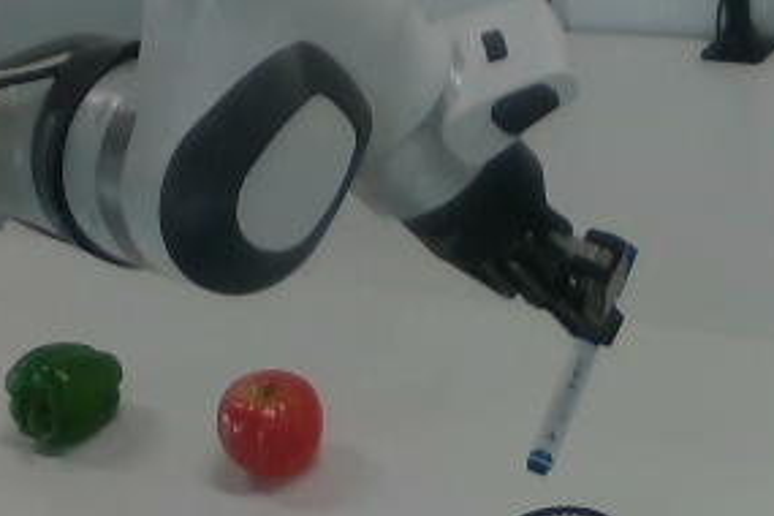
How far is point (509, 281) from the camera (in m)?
0.903
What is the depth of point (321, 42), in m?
0.710
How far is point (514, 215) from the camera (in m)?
0.830
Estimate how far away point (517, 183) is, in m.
0.826
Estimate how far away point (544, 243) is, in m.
0.849
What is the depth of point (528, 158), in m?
0.837
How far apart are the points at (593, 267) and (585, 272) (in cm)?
0.5
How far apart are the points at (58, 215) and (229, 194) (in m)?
0.112
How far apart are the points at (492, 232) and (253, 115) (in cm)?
17.8
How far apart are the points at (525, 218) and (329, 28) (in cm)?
16.7
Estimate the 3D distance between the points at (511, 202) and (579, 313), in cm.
10.8
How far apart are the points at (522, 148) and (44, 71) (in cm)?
23.6
